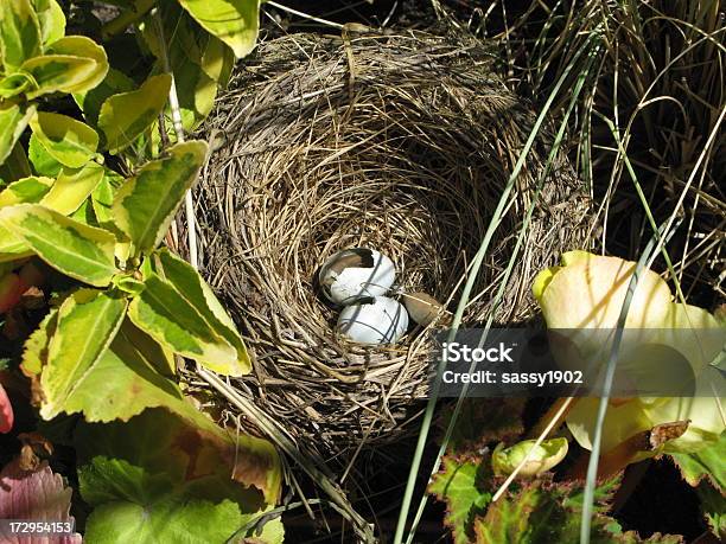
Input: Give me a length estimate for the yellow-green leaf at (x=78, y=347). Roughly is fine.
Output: 4 centimeters
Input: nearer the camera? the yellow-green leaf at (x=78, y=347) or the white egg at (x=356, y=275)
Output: the yellow-green leaf
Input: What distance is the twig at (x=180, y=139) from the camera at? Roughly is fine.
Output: 41 centimeters
